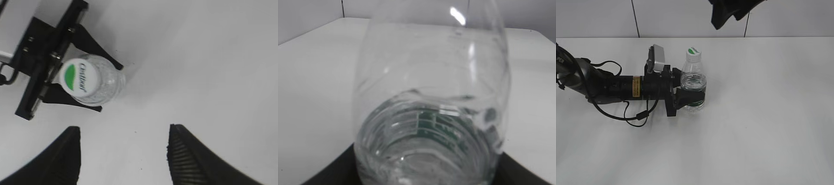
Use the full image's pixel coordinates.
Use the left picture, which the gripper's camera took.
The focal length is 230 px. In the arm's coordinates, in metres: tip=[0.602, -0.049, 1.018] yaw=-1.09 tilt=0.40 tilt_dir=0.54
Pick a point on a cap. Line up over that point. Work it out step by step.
Cap: pixel (80, 76)
Spot straight below the gripper: (126, 106)
Gap right in the image ≈ -0.036 m
Gap up in the image ≈ 0.038 m
Image right, in the arm's axes = (cos(yaw), sin(yaw)) = (cos(-1.09), sin(-1.09)) = (0.462, -0.887)
Image up, in the arm's axes = (-sin(yaw), cos(yaw)) = (0.887, 0.462)
Move = gap right × image right + gap up × image up = -0.036 × (0.462, -0.887) + 0.038 × (0.887, 0.462) = (0.017, 0.049) m
New position = tip + move = (0.602, -0.049) + (0.017, 0.049) = (0.619, 0.000) m
Length of the move = √(0.017² + 0.049²) = 0.052 m
Lined up to begin with (within 0.02 m)? 0.052 ≥ 0.02, so no
